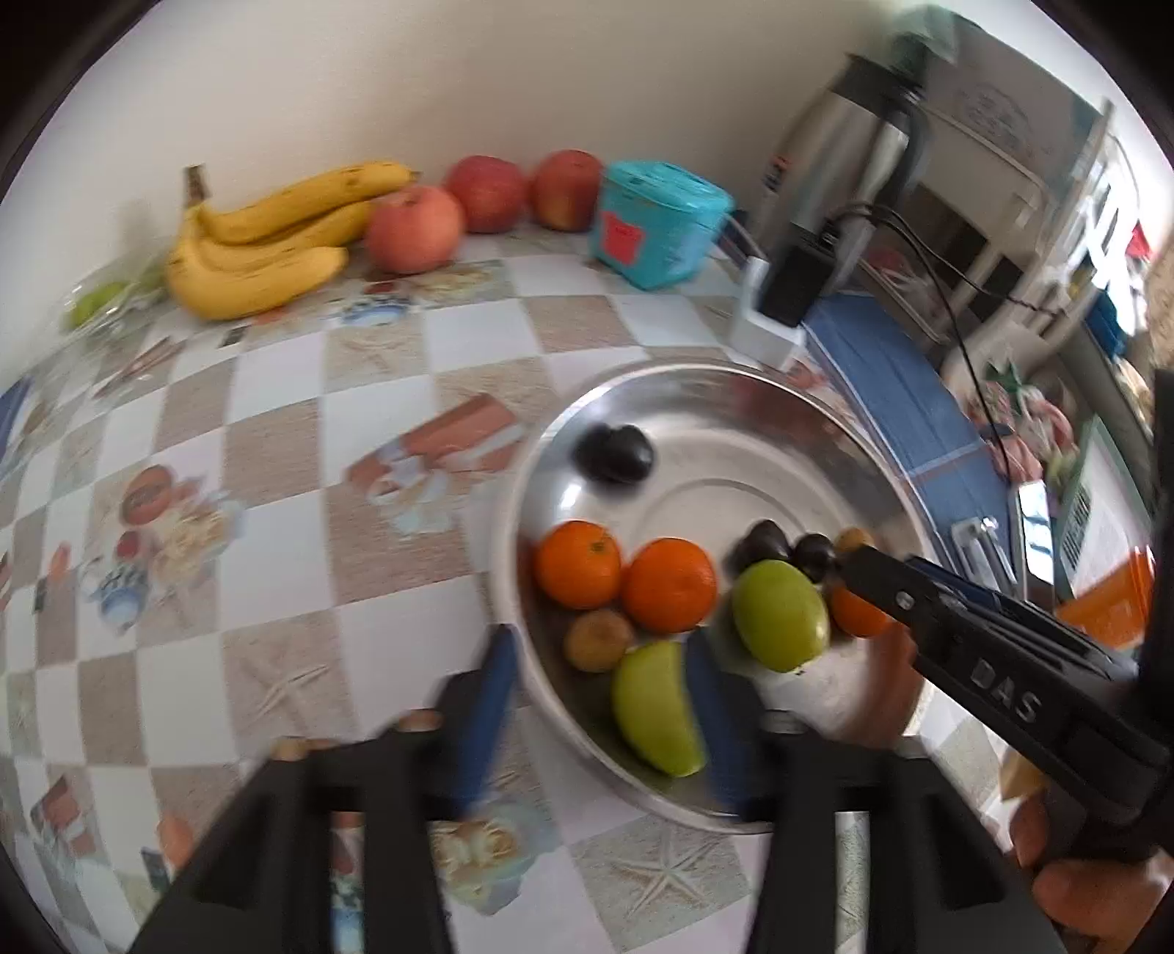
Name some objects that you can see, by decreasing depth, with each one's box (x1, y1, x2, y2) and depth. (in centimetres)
1. red apple: [530, 150, 602, 232]; 30.1 cm
2. red apple: [444, 156, 526, 233]; 28.3 cm
3. teal plastic container: [592, 161, 734, 290]; 26.1 cm
4. yellow banana: [198, 200, 371, 271]; 25.5 cm
5. metal bowl: [491, 361, 933, 831]; 25.1 cm
6. red apple: [365, 185, 464, 274]; 24.4 cm
7. yellow banana: [200, 161, 415, 244]; 23.3 cm
8. green apple: [732, 560, 830, 672]; 17.2 cm
9. orange fruit: [534, 520, 622, 610]; 17.2 cm
10. orange fruit: [621, 538, 718, 634]; 17.1 cm
11. brown round fruit: [564, 609, 635, 674]; 16.8 cm
12. green apple: [612, 640, 705, 777]; 14.9 cm

